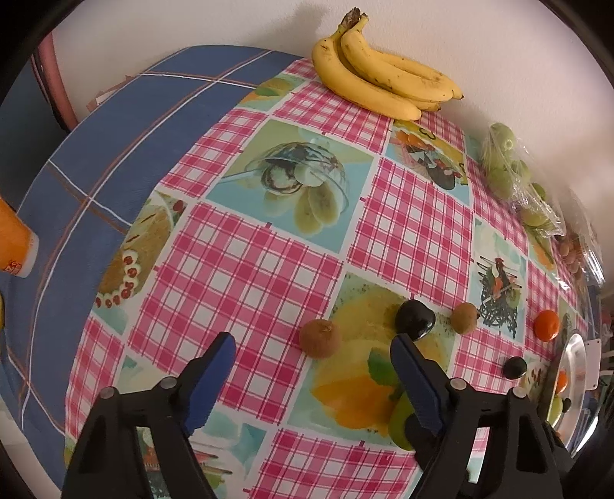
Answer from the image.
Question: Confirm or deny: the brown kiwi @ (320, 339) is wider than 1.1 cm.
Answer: yes

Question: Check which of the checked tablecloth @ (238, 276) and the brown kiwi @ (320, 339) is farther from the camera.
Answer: the checked tablecloth

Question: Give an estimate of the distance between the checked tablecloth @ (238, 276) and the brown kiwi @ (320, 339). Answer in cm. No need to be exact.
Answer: 7 cm

